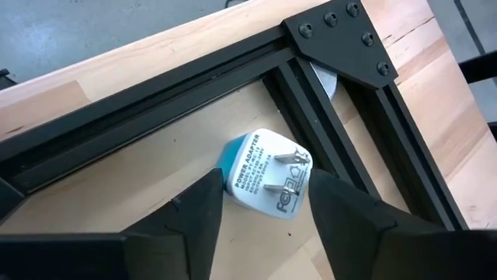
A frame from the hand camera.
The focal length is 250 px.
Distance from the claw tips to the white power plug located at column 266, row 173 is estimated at 11 mm.
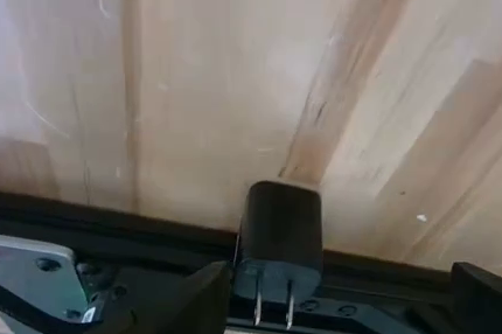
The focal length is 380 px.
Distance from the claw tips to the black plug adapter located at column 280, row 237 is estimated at 42 mm.
